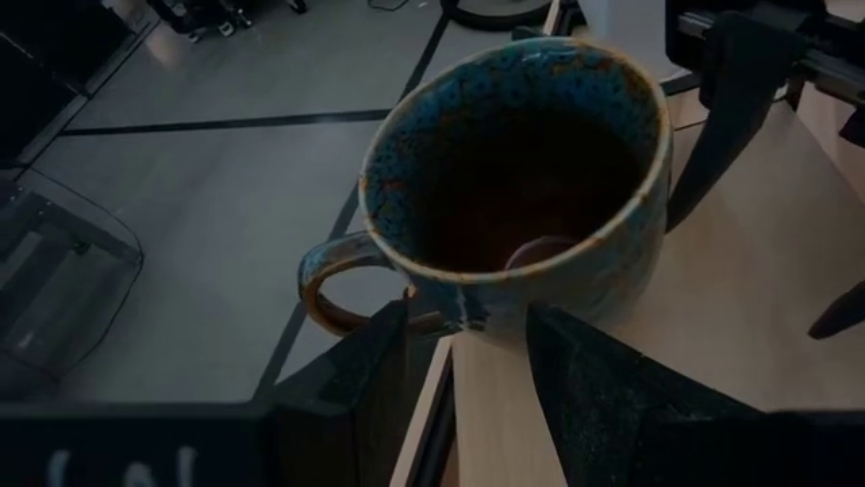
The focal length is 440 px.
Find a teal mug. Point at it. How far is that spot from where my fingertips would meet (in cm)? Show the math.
Where the fingertips would meet: pixel (476, 324), depth ≈ 11.0 cm
Teal mug: pixel (554, 73), depth ≈ 14.9 cm
Ahead = object depth − fingertip depth = 14.9 − 11.0 = 3.9 cm
Right of the fingertips ≈ 3.1 cm
Down from the fingertips ≈ -7.9 cm
Distance = √(ahead² + right² + down²) = √(3.9² + 3.1² + (-7.9)²) = 9.3 cm
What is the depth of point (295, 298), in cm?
165.7
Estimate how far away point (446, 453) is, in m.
0.338
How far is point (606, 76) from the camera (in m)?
0.139
